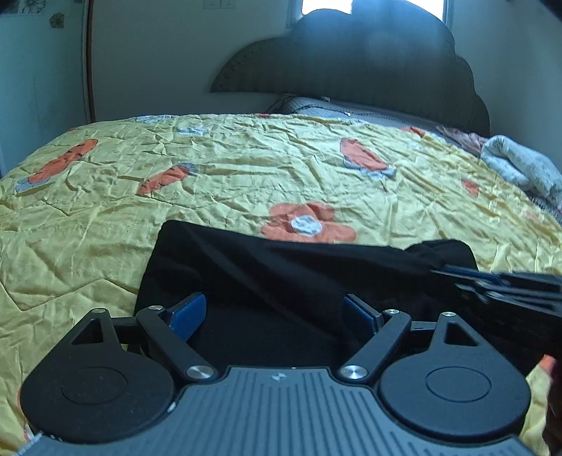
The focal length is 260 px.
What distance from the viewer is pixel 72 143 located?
44.6cm

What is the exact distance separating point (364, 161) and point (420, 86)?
1.413 meters

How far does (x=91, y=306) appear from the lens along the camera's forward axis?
0.164 m

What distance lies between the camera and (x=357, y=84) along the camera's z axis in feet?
4.253

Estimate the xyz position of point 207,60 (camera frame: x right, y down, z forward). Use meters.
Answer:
(-0.385, -0.932, 1.139)

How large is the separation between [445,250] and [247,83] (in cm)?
136.2

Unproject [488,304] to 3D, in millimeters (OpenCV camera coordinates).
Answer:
(152, 51, 140)

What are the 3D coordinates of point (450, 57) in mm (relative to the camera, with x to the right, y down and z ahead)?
(1170, -1210, 1182)

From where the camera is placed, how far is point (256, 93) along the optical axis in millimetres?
1290

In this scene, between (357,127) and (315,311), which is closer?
(315,311)

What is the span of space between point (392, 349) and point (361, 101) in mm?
1601

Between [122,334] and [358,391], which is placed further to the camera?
[122,334]

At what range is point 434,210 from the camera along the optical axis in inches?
13.28

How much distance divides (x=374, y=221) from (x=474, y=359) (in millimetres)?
255

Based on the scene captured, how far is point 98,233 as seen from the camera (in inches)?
9.10

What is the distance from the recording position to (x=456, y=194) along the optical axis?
0.412 meters

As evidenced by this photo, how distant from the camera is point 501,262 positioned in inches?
9.88

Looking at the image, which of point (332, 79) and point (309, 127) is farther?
point (332, 79)

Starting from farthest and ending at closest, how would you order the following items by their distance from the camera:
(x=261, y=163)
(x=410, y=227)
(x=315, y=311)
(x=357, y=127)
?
(x=357, y=127)
(x=261, y=163)
(x=410, y=227)
(x=315, y=311)

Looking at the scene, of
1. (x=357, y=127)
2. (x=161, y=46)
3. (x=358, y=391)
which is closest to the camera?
(x=358, y=391)

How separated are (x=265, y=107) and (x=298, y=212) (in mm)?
1250

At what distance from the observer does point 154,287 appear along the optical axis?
16.7 centimetres

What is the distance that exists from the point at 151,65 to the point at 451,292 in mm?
1579
